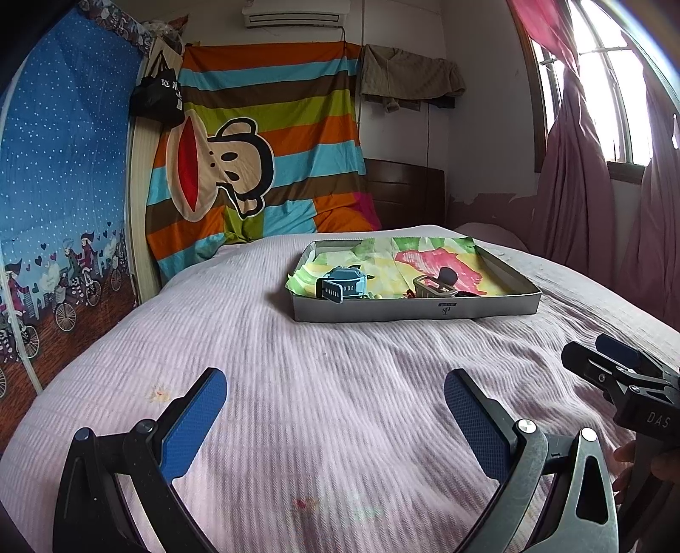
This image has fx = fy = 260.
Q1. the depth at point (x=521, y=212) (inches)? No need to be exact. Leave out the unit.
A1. 41

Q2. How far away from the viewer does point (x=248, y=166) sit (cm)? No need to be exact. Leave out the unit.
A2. 134

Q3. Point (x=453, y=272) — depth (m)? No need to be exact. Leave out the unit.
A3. 0.32

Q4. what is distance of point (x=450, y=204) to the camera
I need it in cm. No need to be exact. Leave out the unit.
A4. 175

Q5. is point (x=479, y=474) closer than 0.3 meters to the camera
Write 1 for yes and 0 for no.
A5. 1

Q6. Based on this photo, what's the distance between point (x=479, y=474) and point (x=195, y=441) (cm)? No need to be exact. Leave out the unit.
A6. 17

